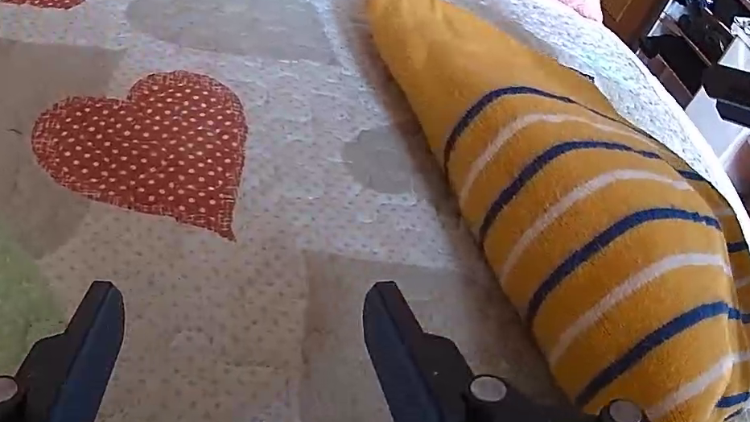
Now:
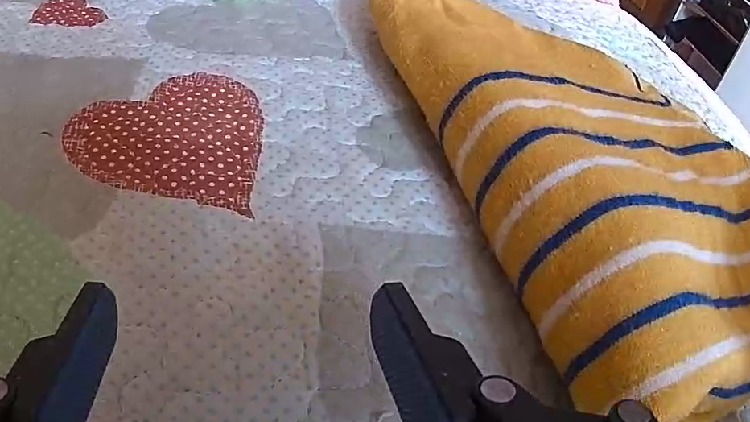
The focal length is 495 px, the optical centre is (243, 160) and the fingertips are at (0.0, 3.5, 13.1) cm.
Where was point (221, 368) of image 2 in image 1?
[201, 406]
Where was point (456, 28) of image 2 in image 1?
[459, 39]
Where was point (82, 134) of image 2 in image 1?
[53, 134]
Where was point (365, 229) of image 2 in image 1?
[349, 258]
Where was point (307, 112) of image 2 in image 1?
[291, 122]
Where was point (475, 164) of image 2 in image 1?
[487, 183]
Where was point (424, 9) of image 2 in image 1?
[427, 17]
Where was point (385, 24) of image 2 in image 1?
[390, 30]
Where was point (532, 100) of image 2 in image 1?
[551, 115]
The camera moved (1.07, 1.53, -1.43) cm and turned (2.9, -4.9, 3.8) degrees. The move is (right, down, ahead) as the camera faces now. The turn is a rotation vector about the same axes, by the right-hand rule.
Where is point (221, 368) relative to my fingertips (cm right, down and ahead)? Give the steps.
Same point in image 1: (201, 406)
Lens distortion: too large to triangulate
Estimated depth: about 14.4 cm
Right of the camera: about -0.7 cm
Down from the camera: about 6.4 cm
From the fingertips = (right, down, depth) - fingertips = (-0.7, 6.4, 14.4) - (0.0, 3.5, 13.1) = (-0.7, 2.9, 1.3) cm
Between the fingers? no
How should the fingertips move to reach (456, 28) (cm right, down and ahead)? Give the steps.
Same point in image 1: (459, 39)
Lens distortion: too large to triangulate
Estimated depth: about 24.6 cm
Right of the camera: about 11.7 cm
Down from the camera: about -7.2 cm
From the fingertips = (right, down, depth) - fingertips = (11.7, -7.2, 24.6) - (0.0, 3.5, 13.1) = (11.7, -10.7, 11.5) cm
Between the fingers? no
